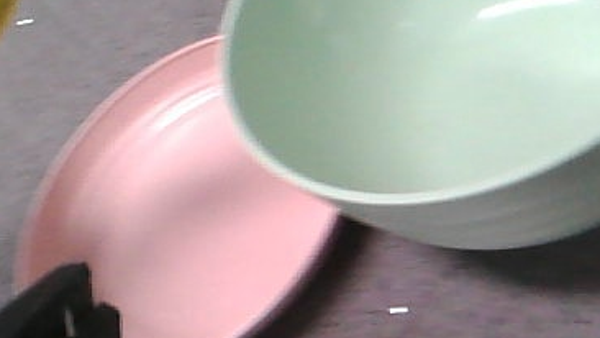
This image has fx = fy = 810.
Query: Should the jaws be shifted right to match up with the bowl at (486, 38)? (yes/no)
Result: Yes
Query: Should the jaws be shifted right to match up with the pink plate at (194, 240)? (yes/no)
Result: No
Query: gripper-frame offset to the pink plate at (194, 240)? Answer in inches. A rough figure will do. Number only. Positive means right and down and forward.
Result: (-3, 5, 10)
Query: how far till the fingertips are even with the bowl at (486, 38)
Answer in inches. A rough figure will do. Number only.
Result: 10
